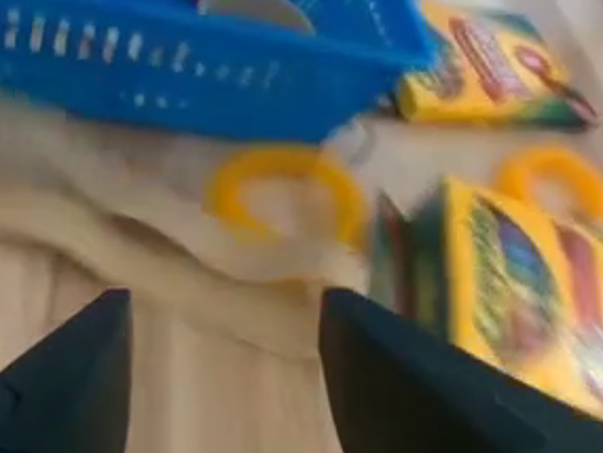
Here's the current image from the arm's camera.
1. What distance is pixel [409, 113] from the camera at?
Pixel [409, 113] sits about 28.3 centimeters away.
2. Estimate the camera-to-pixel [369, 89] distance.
Approximately 22.0 centimeters.
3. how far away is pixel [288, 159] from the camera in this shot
Looks like 24.4 centimeters.
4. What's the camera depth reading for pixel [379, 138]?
I'd say 27.5 centimeters.
